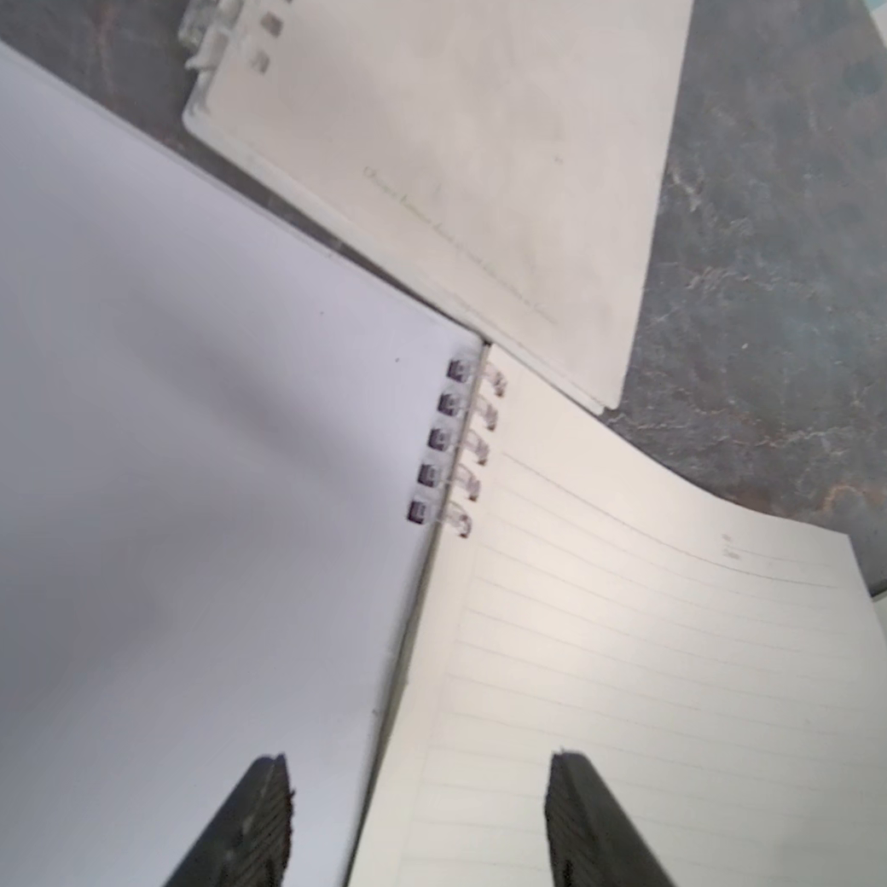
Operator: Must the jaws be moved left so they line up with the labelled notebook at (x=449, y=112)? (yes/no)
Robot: No
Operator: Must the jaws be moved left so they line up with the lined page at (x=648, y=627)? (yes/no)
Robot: No
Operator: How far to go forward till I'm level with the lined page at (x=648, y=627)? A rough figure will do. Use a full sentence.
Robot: The approach-axis offset between the TCP and the lined page at (x=648, y=627) is 10 cm.
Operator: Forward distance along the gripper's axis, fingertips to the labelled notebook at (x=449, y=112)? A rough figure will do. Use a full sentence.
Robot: For the fingertips to be even with the labelled notebook at (x=449, y=112), the arm must advance 13 cm.
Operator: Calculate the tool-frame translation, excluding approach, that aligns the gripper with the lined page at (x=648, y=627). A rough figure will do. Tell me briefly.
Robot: Move the gripper 9 cm right and 5 cm down.
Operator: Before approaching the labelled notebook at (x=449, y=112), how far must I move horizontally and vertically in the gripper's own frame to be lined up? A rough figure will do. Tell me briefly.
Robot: You'd move 1 cm right and 10 cm up.
